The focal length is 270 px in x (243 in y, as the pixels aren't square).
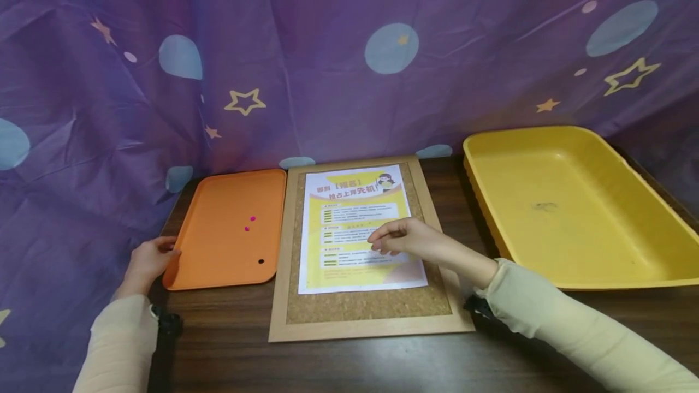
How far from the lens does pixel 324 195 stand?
0.57 metres

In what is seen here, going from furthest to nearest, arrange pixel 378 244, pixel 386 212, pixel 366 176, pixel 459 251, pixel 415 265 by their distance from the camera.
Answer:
pixel 366 176, pixel 386 212, pixel 415 265, pixel 378 244, pixel 459 251

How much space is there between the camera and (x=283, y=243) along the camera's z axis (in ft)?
1.66

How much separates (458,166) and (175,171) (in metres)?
0.63

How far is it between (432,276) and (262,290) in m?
0.29

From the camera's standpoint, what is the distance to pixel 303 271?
1.533 ft

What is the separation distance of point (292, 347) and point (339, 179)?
35.9cm

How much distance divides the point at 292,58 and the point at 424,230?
33.0 centimetres

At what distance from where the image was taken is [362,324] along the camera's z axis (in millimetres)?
395

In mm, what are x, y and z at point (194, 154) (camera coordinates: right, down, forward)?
(-329, -108, 601)

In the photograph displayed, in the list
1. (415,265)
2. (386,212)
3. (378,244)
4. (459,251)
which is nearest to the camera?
(459,251)

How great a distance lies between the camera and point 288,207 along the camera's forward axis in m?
0.56

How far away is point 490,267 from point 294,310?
293 mm

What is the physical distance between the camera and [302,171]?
0.63 meters

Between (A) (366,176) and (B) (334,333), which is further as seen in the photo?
(A) (366,176)

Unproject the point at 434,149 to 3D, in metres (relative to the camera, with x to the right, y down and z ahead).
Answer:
(0.209, -0.119, 0.594)

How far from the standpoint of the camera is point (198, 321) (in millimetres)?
444

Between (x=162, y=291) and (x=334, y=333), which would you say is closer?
(x=334, y=333)

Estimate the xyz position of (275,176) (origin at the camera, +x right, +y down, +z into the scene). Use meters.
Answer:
(-0.154, -0.056, 0.631)

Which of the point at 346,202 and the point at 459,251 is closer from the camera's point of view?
the point at 459,251

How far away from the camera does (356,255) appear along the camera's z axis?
0.47 metres

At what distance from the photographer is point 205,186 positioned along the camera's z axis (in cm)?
62.8

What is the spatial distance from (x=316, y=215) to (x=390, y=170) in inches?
7.97
